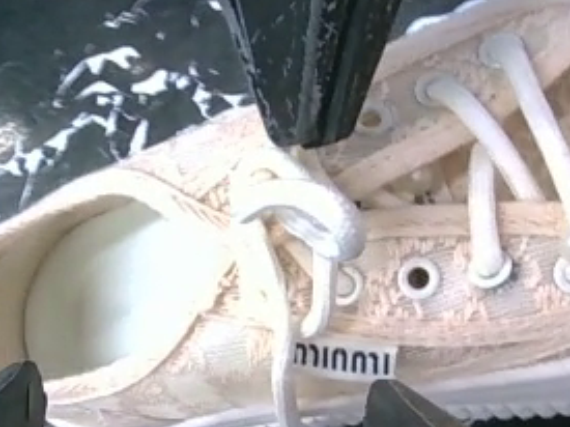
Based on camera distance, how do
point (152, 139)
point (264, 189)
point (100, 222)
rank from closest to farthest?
point (264, 189) < point (100, 222) < point (152, 139)

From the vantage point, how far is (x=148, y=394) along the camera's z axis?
189mm

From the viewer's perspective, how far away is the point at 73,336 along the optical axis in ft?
0.76

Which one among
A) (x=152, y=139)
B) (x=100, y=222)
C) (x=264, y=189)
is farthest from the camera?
(x=152, y=139)

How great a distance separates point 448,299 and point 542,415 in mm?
49

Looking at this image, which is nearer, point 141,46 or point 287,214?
point 287,214

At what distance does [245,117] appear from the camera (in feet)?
0.62

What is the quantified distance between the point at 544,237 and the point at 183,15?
0.543ft

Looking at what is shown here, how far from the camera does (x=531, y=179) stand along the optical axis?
0.17m

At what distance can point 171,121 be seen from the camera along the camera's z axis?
28.2 centimetres

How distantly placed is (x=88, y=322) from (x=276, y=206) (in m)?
0.09

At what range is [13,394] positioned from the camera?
128mm

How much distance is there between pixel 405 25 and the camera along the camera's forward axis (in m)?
0.25

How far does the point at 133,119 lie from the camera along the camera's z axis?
28.9 cm

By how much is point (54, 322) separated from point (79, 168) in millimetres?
79

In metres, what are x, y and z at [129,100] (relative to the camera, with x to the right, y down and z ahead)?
(-0.056, -0.040, 0.292)

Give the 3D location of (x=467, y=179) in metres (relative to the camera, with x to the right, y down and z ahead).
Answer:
(0.039, -0.007, 0.180)

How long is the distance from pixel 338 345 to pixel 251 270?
25mm

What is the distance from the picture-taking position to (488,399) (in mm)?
187

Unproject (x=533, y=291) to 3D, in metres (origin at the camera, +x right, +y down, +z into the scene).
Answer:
(0.050, 0.016, 0.169)

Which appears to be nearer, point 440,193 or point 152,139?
point 440,193

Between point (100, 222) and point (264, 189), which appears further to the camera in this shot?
point (100, 222)
